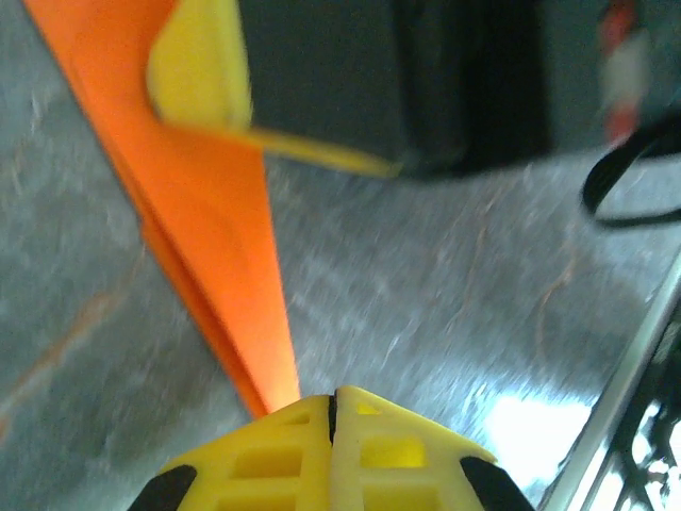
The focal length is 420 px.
Query: Please tell me the depth of the spot at pixel (x=144, y=466) as seen from the camera. Report lengths in centimetres.
Result: Approximately 10.7 cm.
Query: Depth estimate for the spot at pixel (x=543, y=66), please. Report lengths in centimetres.
Result: The depth is 6.1 cm.
Query: Tell me the distance between the spot at pixel (x=144, y=466) and the spot at pixel (x=635, y=352). Report lengths in centimetres.
Result: About 30.8 cm apart.
Query: Depth reading at the spot at pixel (x=499, y=389)? Report lengths in centimetres.
Result: 19.4 cm from the camera.
Query: Which has the lower depth value, the spot at pixel (x=78, y=213) or the spot at pixel (x=659, y=345)?
Result: The spot at pixel (x=78, y=213) is nearer the lens.
Query: How far away from the viewer does the spot at pixel (x=635, y=352) sit? Report lengths in centimetres.
Result: 28.2 cm from the camera.
Query: is the camera less than 62 cm away from the spot at pixel (x=617, y=424)
Result: yep
